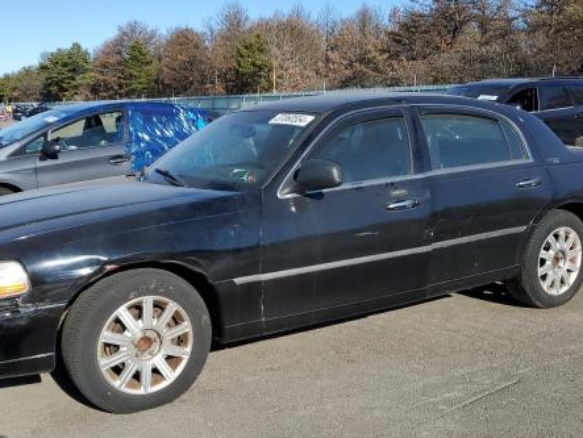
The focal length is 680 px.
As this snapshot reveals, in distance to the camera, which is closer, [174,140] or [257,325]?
[257,325]

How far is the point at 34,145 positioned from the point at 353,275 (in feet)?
17.0

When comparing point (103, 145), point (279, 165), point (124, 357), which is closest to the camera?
point (124, 357)

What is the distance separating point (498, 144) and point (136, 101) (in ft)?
17.1

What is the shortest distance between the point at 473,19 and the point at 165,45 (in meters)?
40.6

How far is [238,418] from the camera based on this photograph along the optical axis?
11.4ft

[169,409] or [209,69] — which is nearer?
[169,409]

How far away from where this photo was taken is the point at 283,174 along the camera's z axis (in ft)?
13.1

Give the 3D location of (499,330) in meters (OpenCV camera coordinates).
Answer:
(1.44, 0.78, 4.78)

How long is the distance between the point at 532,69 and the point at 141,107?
32.4 meters

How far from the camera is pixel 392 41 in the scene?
52.1m

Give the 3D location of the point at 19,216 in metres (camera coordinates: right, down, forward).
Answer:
(-1.50, -0.02, 3.70)

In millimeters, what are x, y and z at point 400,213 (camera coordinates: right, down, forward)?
(681, -32, 4315)

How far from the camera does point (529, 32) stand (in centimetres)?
4124

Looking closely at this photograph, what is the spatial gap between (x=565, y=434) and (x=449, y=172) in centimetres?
192

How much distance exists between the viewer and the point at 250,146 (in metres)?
4.39

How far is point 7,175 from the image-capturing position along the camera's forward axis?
7.55 metres

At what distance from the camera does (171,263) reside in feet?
11.8

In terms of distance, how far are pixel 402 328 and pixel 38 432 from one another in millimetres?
2567

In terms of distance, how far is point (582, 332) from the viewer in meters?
4.75

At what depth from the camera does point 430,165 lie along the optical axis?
15.0ft

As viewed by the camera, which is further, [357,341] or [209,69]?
[209,69]

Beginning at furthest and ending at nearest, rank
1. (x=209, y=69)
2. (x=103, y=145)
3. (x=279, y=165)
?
(x=209, y=69)
(x=103, y=145)
(x=279, y=165)
